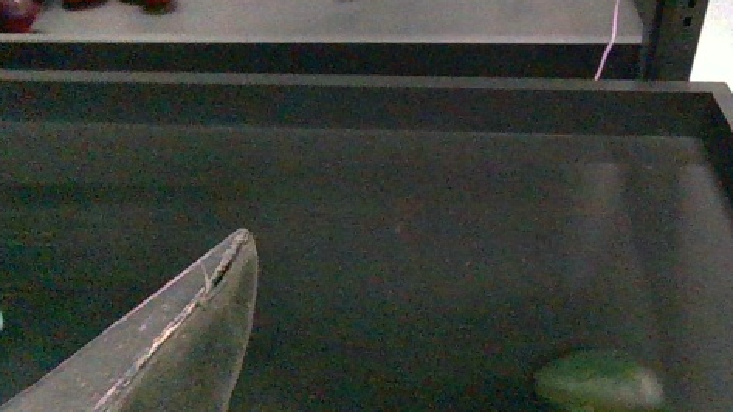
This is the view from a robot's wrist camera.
Report the green fruit's offset above or below the gripper's aim line in the tool frame. No need to be exact.
=> down 333 millimeters
left or right of the jaws: the green fruit
=> right
With 500 millimeters more along my pointing direction, would I still be short of the green fruit? Answer yes or no.
=> no
